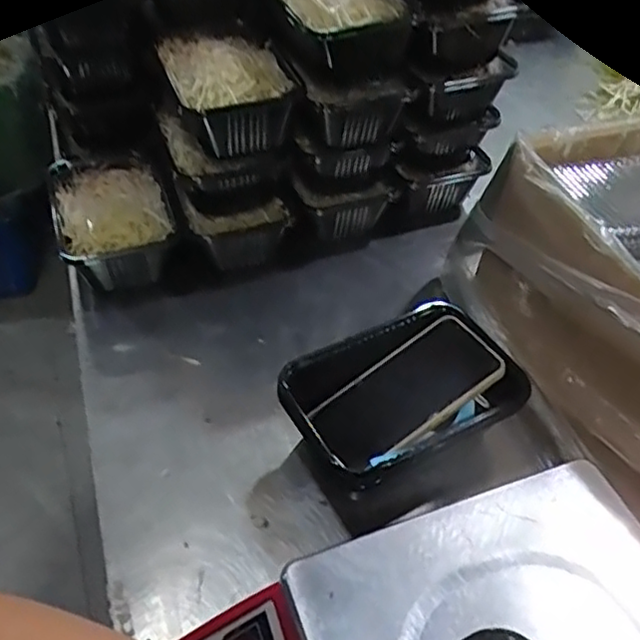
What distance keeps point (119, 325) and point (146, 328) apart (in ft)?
0.090

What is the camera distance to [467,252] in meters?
0.633

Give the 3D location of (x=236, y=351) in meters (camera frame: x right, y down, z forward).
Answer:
(-0.083, 0.031, 0.652)

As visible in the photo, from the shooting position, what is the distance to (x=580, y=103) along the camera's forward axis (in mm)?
969

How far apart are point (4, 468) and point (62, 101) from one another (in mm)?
867

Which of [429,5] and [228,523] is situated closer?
[228,523]

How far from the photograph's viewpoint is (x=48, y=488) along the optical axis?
1285mm

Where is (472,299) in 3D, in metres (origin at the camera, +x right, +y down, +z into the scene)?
(0.146, -0.020, 0.630)

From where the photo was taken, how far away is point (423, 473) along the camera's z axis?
54.9 cm

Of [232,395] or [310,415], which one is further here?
[232,395]

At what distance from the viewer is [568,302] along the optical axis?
490 millimetres

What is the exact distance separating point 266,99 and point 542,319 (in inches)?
12.03

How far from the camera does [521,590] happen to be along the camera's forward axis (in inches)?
14.72

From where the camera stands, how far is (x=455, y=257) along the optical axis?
665 millimetres

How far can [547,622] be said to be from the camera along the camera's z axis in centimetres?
36.3

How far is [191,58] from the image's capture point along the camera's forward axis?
63.1cm

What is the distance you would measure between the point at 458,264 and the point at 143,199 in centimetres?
33.5

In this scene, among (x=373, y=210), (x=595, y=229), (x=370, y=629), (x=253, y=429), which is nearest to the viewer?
(x=370, y=629)

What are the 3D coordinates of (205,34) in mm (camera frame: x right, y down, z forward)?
(-116, -289, 662)

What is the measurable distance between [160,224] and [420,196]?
0.307m

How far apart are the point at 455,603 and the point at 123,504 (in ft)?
0.903

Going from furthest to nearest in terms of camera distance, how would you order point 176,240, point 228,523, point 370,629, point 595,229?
point 176,240 → point 228,523 → point 595,229 → point 370,629

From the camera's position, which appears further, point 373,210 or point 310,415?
point 373,210
